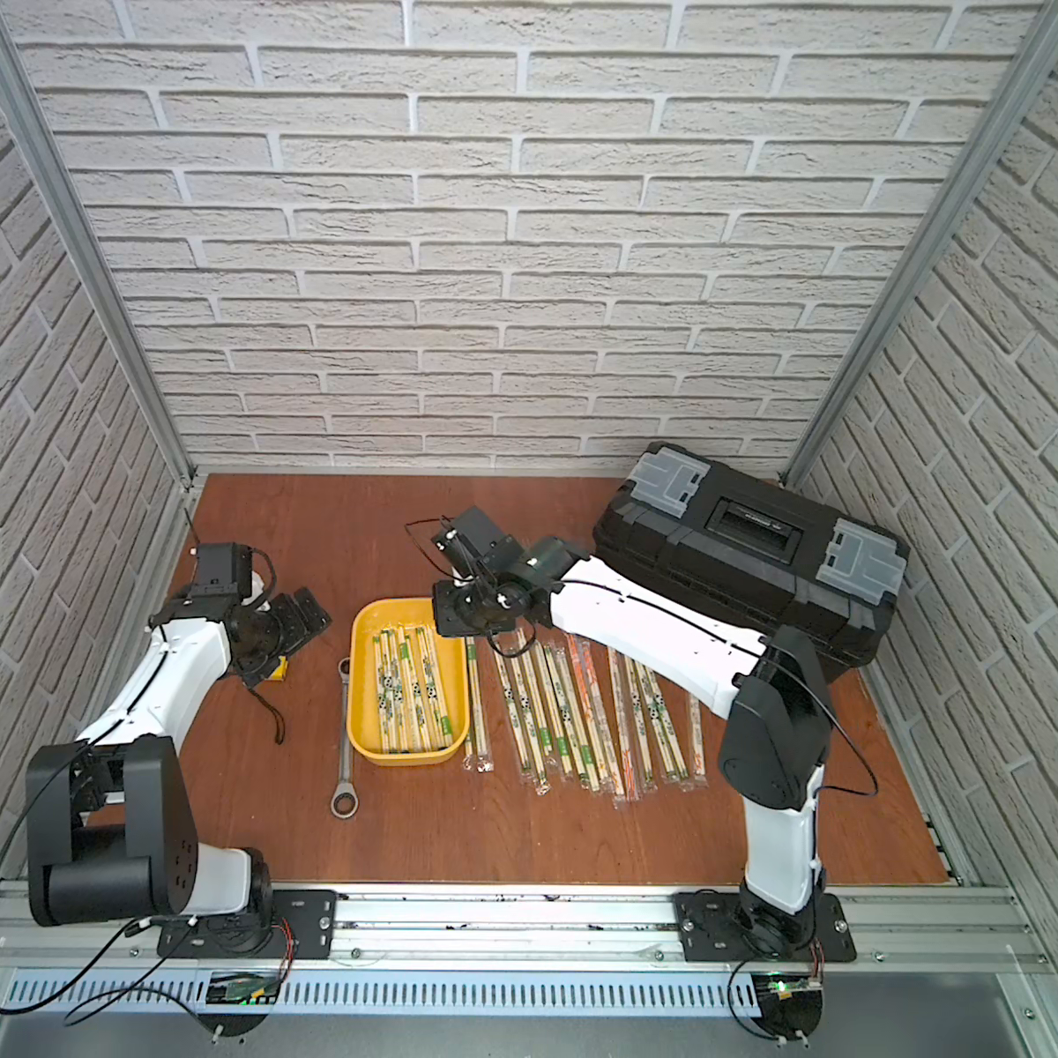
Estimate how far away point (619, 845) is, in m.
0.817
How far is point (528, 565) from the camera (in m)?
0.615
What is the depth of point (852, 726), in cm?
92.2
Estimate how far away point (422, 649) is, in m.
0.986
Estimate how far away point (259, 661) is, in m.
0.773
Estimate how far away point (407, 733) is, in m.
0.903
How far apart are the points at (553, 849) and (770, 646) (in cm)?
45.6
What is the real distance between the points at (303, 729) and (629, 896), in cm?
48.2
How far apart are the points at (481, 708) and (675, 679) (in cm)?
43.7
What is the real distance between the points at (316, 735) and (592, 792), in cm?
38.9
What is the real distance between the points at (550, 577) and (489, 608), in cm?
11.4
